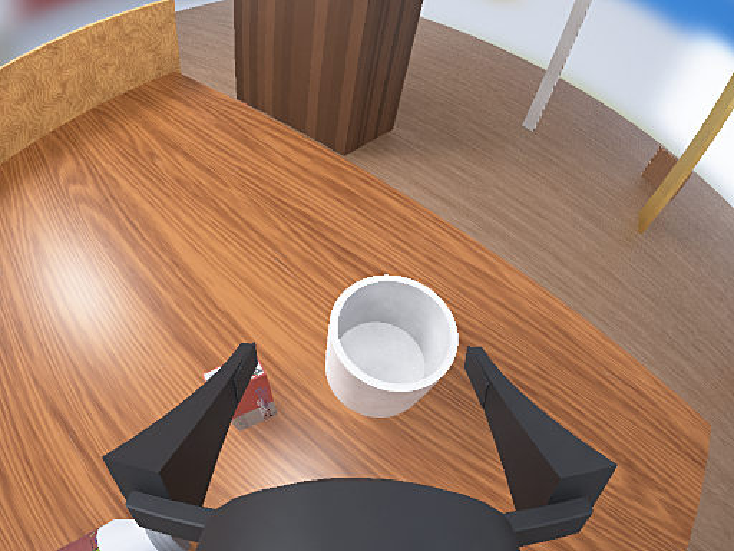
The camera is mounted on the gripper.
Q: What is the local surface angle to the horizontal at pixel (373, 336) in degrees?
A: 0 degrees
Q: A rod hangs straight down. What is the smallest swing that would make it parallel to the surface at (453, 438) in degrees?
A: 90 degrees
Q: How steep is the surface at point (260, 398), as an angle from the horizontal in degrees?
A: 90 degrees
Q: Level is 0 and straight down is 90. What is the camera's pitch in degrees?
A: 52 degrees
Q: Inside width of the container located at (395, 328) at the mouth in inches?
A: 2.8 inches
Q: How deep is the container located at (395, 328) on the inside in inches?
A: 2.2 inches
